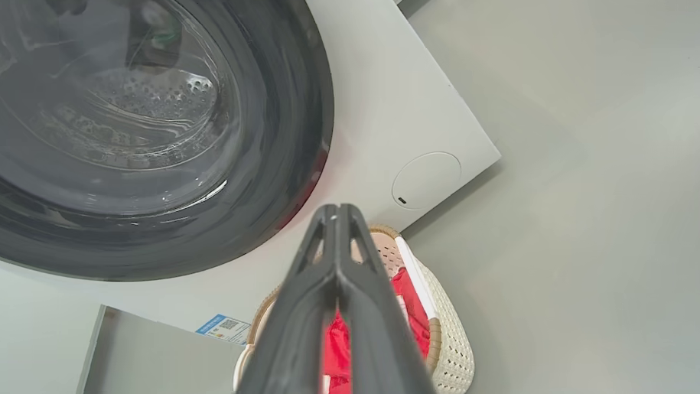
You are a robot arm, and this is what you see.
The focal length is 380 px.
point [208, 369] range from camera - 34 inches
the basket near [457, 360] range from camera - 17 inches
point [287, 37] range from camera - 15 inches
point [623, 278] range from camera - 16 inches
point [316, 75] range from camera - 16 inches
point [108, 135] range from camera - 18 inches
